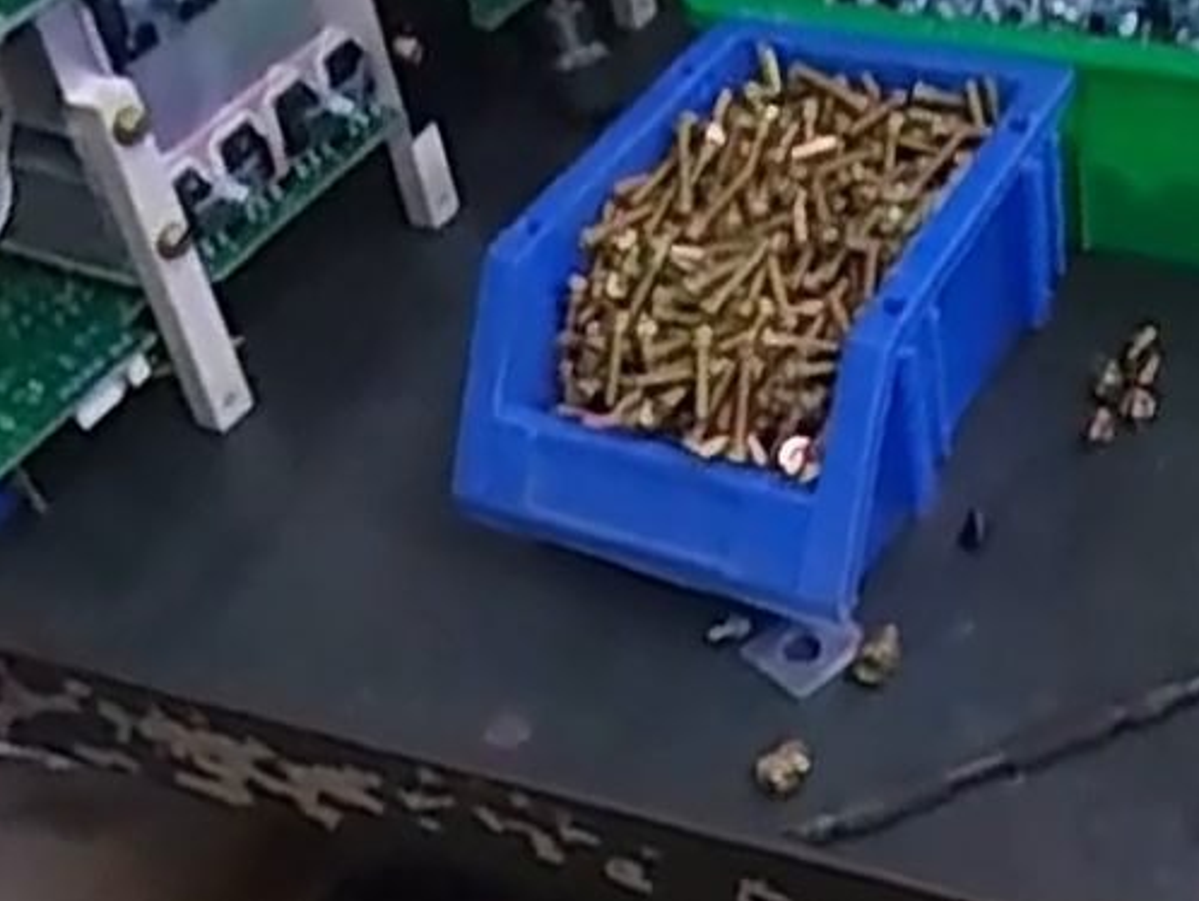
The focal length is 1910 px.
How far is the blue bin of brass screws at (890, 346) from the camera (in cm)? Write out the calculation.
Opposite edges: (471, 323), (1043, 319)
Actual span ≈ 14.3 cm
Apparent span = sqrt((1043 - 471)^2 + (323 - 319)^2) = 572 px
Depth = focal length * actual span / apparent span = 1910 * 14.3 / 572 = 47.8 cm
